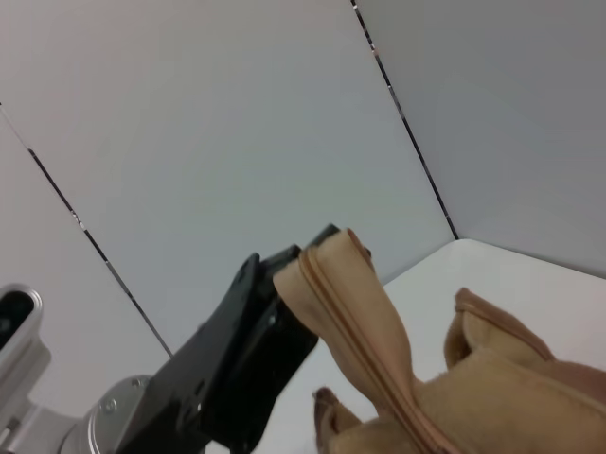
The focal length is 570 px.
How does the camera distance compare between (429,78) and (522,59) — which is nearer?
(522,59)

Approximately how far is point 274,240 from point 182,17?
27.2 centimetres

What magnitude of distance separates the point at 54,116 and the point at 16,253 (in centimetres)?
15.2

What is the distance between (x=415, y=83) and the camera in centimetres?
64.9

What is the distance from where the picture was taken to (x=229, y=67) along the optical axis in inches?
25.31

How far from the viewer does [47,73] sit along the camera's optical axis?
591 mm

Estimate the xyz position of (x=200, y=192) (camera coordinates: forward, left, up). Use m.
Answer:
(0.663, 0.127, 0.042)

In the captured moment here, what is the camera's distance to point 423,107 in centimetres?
66.0

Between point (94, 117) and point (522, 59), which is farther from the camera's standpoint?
point (94, 117)

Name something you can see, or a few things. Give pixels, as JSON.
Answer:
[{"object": "khaki-taped zipper", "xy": [355, 327]}]

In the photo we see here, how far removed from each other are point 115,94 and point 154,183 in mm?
103

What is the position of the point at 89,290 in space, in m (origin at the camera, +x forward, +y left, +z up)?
(0.651, 0.248, -0.070)

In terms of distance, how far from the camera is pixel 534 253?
0.625m

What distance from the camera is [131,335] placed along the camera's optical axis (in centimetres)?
67.6

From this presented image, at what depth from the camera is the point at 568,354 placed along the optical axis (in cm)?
47.6

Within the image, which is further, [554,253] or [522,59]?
[554,253]

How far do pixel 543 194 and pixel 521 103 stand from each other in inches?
3.83

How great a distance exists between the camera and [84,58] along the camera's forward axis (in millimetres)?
598
